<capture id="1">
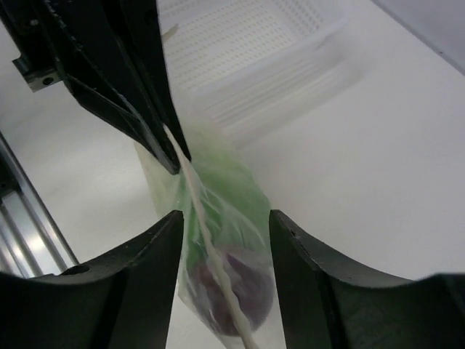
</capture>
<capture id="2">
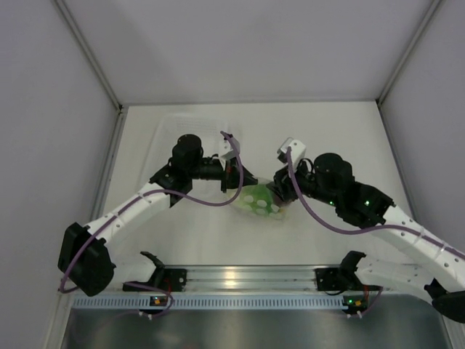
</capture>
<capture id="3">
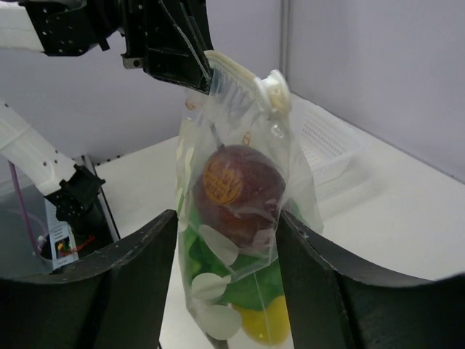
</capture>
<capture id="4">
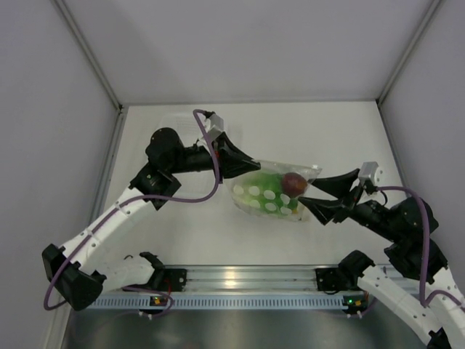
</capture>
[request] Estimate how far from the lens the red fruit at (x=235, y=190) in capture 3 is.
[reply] ~15.6 cm.
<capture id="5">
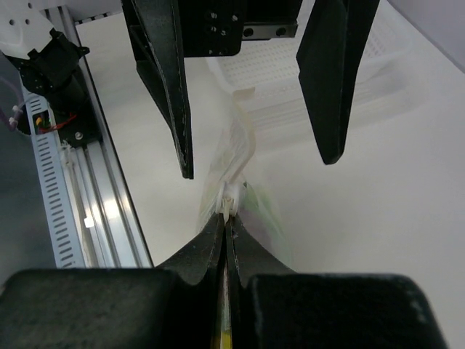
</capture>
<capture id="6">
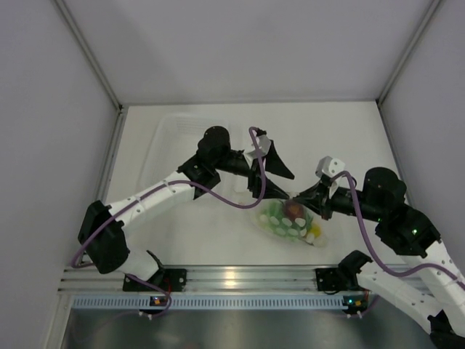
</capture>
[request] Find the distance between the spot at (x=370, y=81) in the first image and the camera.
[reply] ~50.1 cm.
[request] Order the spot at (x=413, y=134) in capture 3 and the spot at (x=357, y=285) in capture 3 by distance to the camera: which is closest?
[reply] The spot at (x=357, y=285) in capture 3.
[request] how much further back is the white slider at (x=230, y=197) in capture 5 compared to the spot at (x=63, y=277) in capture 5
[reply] ~6.8 cm.
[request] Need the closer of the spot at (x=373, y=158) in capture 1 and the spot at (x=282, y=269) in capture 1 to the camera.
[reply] The spot at (x=282, y=269) in capture 1.
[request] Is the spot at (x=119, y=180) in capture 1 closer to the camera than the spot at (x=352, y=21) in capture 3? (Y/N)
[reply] Y.
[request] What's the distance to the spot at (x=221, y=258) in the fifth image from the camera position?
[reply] ~9.3 cm.
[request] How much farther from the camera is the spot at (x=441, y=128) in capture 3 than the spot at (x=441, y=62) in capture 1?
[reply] 12.8 cm.
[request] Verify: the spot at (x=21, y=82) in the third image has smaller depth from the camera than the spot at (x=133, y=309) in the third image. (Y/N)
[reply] N.
